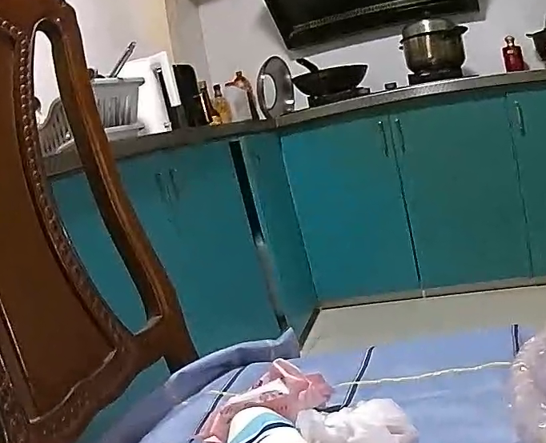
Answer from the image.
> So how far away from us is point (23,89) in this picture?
50.7 cm, roughly.
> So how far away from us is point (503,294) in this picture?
162.6 cm, roughly.
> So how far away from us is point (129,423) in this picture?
51.0 cm, roughly.
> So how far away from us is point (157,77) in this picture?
134.6 cm, roughly.
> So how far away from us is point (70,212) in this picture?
89.9 cm, roughly.
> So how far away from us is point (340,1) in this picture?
205.8 cm, roughly.
